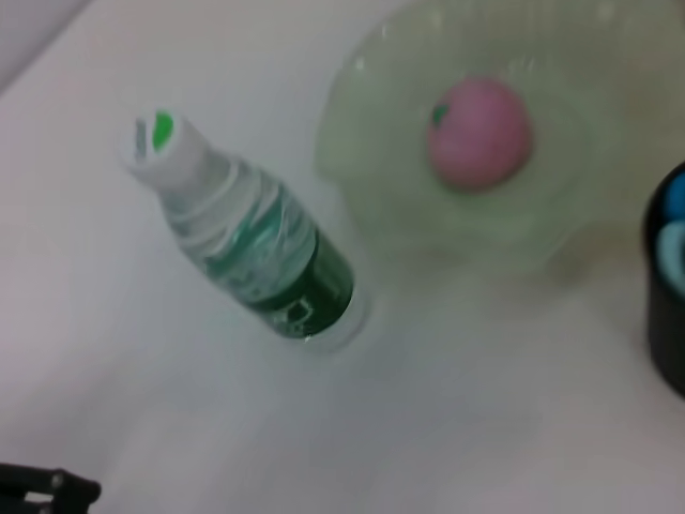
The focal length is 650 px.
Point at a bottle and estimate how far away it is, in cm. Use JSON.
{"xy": [237, 222], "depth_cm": 28.7}
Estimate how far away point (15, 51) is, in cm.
67.7
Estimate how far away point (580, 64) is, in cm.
40.6
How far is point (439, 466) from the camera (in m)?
0.330
